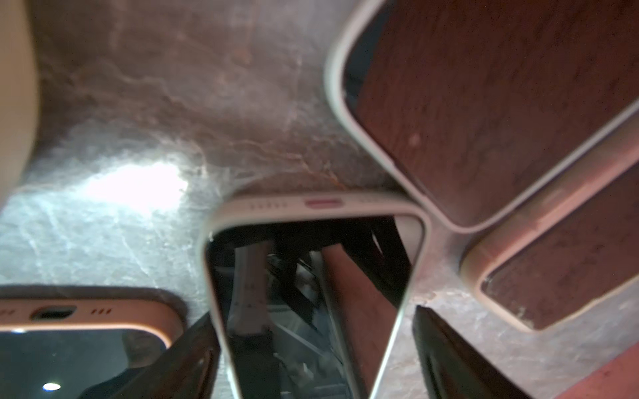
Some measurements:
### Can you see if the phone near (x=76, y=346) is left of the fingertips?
yep

